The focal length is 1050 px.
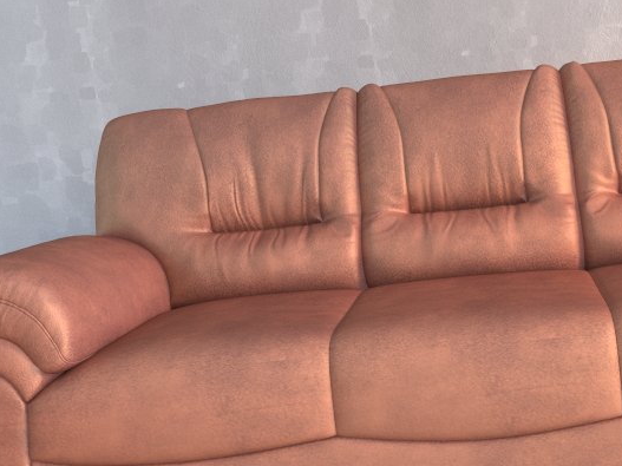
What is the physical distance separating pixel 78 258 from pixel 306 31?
1597 millimetres

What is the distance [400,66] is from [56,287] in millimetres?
1858

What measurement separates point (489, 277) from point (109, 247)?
0.96 metres

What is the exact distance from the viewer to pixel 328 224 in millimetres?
2744

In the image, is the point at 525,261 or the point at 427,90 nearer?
the point at 525,261

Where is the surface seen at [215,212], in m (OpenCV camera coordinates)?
(-0.25, -0.06, 2.83)

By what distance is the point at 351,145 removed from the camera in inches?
110

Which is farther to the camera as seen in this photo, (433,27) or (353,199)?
(433,27)

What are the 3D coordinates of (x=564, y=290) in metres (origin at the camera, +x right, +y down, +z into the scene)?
(0.55, 0.12, 2.25)

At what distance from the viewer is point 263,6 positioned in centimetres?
378

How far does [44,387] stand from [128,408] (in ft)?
0.69

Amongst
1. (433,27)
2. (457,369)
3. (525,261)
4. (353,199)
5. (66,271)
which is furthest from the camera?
(433,27)

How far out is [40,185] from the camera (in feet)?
13.2

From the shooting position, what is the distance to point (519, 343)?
2.02 metres

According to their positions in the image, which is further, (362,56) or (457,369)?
(362,56)

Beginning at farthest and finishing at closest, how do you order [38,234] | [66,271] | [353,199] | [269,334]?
[38,234]
[353,199]
[66,271]
[269,334]

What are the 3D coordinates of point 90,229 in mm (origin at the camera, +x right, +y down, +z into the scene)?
(-825, -17, 3994)

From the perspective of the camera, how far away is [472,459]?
2.07 meters

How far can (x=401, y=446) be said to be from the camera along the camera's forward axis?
2.09 metres

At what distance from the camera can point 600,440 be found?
79.5 inches

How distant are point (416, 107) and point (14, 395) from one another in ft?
4.05

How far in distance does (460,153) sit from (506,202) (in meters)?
0.18

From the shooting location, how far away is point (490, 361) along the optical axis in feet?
6.62
